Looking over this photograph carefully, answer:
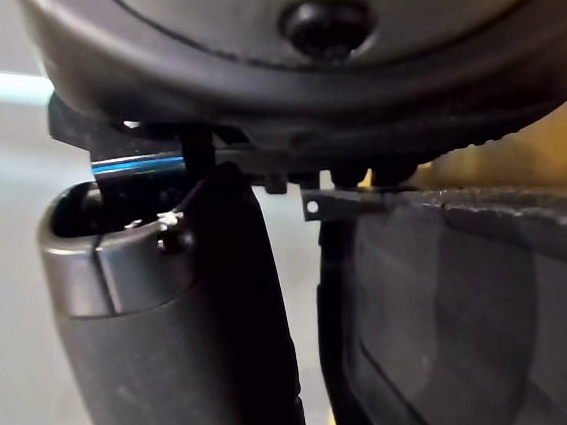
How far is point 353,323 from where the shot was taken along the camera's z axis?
0.317ft

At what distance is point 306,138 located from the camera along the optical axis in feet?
0.221

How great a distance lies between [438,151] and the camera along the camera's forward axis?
0.081 metres

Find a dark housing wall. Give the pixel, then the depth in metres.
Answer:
(467, 312), 0.063 metres

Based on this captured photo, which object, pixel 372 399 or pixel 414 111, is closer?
pixel 414 111

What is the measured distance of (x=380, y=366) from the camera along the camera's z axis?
0.089m

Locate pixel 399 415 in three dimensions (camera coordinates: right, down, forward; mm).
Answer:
(32, 56, 83)

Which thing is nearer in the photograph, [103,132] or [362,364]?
[103,132]

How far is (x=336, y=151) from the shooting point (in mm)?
76

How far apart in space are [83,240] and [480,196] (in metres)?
0.069

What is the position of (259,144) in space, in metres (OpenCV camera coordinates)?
(-0.006, -0.016, 0.072)

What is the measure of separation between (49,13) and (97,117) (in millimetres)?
20

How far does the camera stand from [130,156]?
6.2 cm

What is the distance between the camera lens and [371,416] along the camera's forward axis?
9.2 centimetres

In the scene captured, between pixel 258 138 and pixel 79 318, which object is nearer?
pixel 79 318

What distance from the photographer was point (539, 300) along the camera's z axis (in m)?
0.047

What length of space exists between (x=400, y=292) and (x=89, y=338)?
0.071 metres
